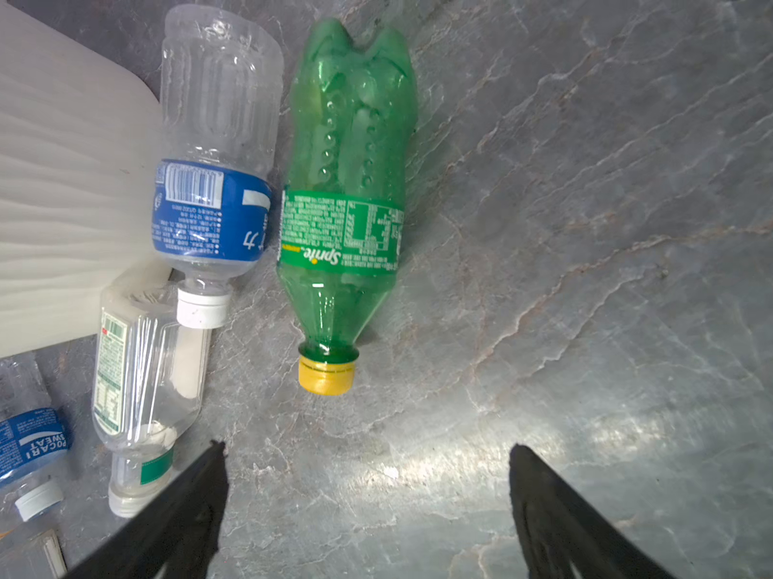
> Seen from the reverse side of a transparent slide of this photo, which side of the green bottle located at 353,91 is the white-capped bottle located at 221,57 on: right or left?
right
> In a left-right mirrored copy of the photo, which side of the green bottle located at 353,91 is the white-capped bottle located at 221,57 on, left or right?
right
